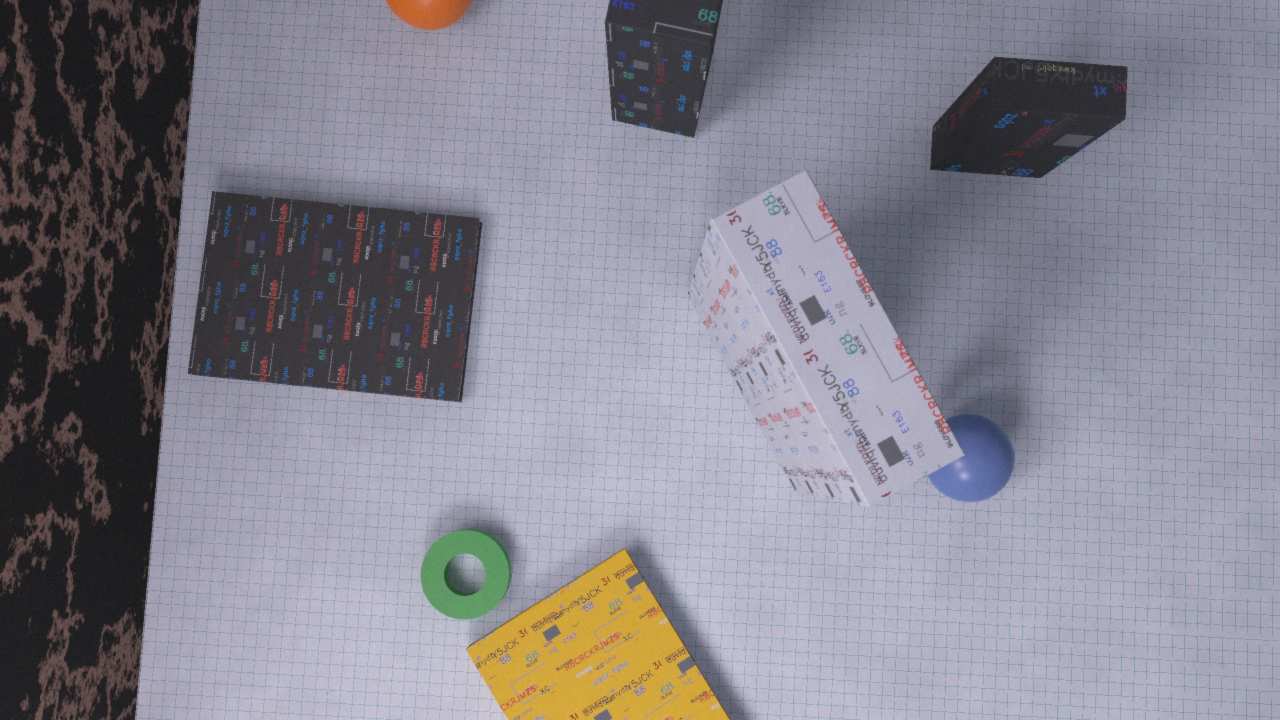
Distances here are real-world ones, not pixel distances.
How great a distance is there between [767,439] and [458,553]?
25.3 cm

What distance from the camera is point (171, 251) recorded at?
129.0cm

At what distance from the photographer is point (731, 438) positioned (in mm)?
916

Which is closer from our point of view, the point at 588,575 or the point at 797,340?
the point at 797,340

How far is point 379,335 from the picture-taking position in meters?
0.905

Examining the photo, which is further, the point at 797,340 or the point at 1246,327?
the point at 1246,327

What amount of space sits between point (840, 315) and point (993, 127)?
0.881ft

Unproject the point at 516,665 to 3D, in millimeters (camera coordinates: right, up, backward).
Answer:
(-93, -231, -880)

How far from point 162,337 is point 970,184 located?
2.847 feet

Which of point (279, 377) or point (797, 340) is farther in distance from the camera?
point (279, 377)

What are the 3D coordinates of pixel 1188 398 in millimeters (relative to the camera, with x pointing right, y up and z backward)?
(433, -30, -920)

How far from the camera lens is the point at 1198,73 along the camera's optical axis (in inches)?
37.08

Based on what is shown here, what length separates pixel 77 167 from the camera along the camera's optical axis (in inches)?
42.08

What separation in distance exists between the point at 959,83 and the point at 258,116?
56.5 centimetres

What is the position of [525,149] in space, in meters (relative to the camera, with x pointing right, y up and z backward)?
(-0.092, 0.169, -0.935)

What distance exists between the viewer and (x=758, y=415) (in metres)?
0.881

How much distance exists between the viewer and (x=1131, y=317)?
925 mm

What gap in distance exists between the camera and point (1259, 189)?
0.934 meters

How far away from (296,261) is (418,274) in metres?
0.096

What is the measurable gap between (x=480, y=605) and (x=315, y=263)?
0.965ft

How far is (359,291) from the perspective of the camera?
908mm
